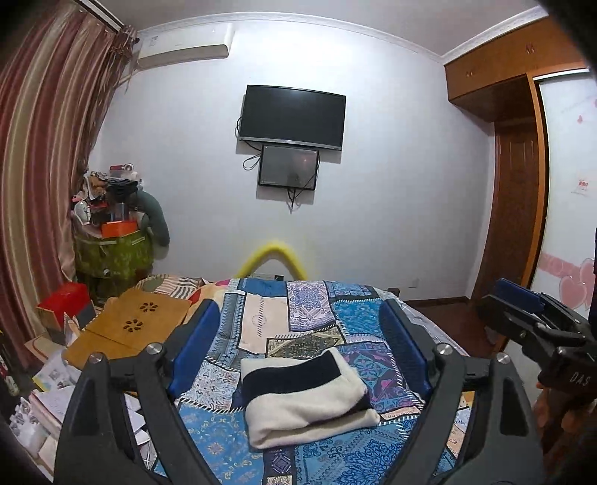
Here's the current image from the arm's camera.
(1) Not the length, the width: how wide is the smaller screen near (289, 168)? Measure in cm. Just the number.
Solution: 39
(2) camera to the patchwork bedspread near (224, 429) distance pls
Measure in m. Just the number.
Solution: 0.31
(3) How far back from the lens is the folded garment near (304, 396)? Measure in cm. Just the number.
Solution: 32
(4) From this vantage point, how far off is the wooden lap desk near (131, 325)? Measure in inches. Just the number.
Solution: 24
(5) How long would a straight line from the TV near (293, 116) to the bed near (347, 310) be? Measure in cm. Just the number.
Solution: 131
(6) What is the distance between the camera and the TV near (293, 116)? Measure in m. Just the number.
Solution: 1.44
